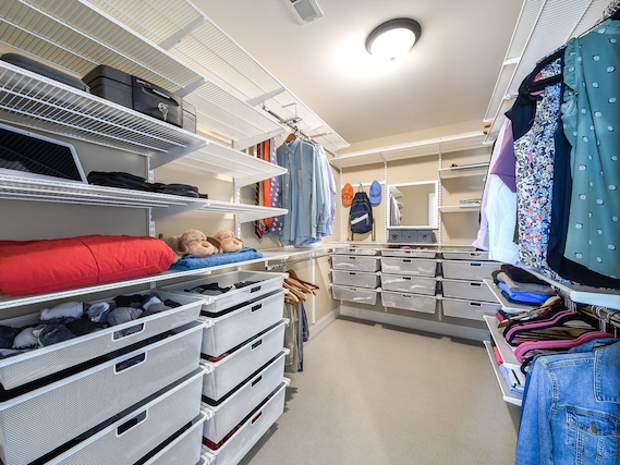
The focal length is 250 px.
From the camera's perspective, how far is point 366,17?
1490 millimetres

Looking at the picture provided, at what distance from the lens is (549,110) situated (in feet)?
2.67

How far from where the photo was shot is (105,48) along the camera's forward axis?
942 millimetres

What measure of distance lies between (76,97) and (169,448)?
1319mm

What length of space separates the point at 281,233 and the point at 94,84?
1.56 m

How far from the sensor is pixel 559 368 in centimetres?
81

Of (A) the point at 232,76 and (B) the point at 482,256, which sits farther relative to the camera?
(B) the point at 482,256

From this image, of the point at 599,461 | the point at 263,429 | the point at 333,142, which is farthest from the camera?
the point at 333,142

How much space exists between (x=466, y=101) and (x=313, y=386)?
9.85 feet

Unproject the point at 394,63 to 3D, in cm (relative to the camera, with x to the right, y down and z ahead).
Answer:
(63, -127, 191)

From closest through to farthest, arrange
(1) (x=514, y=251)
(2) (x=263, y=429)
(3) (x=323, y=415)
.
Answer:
(1) (x=514, y=251)
(2) (x=263, y=429)
(3) (x=323, y=415)

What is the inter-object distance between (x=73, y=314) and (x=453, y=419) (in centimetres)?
223

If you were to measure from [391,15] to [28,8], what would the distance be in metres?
1.65

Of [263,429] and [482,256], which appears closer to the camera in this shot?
[263,429]

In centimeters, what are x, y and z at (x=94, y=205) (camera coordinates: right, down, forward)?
(-103, -13, 112)

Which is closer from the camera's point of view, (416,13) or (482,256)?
(416,13)

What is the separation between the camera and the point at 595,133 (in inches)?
26.4

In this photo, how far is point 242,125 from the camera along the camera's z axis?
1712 millimetres

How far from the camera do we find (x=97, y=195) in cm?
82

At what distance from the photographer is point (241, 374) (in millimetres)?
1271

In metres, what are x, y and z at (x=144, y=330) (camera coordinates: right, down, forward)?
(-0.61, 0.36, 0.88)

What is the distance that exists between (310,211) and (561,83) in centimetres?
158

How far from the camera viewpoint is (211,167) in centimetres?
165
